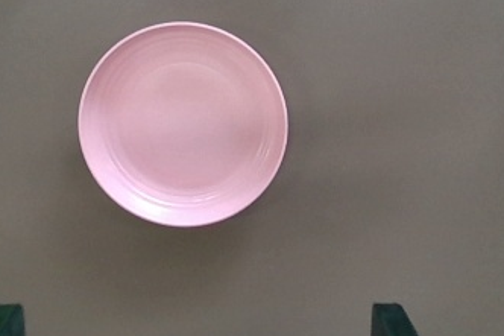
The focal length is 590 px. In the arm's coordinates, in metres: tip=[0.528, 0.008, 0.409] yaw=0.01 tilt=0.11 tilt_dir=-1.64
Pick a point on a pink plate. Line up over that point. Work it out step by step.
Pink plate: at (182, 107)
Where the gripper would land: (230, 76)
Offset right in the image ~ -0.046 m
Offset up in the image ~ -0.031 m
Image right, in the arm's axes = (cos(yaw), sin(yaw)) = (cos(0.01), sin(0.01)) = (1.000, 0.010)
Image up, in the arm's axes = (-sin(yaw), cos(yaw)) = (-0.010, 1.000)
Move = offset right * image right + offset up * image up = -0.046 * (1.000, 0.010) + (-0.031) * (-0.010, 1.000) = (-0.046, -0.031) m
Target = tip + move = (0.528, 0.008) + (-0.046, -0.031) = (0.482, -0.023) m
Length of the move = sqrt((-0.046)**2 + (-0.031)**2) = 0.055 m
Already lined up (within 0.02 m)? 0.055 >= 0.02, so no
